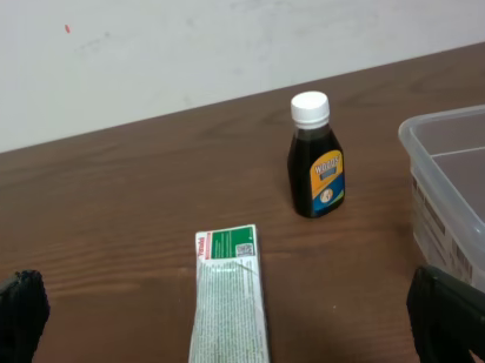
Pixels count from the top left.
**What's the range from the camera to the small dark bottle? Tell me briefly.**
The small dark bottle sits about 31.6 cm away.

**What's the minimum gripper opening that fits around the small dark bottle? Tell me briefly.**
Around 4.5 cm, I'd say.

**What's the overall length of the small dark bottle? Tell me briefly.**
Estimated 11.2 cm.

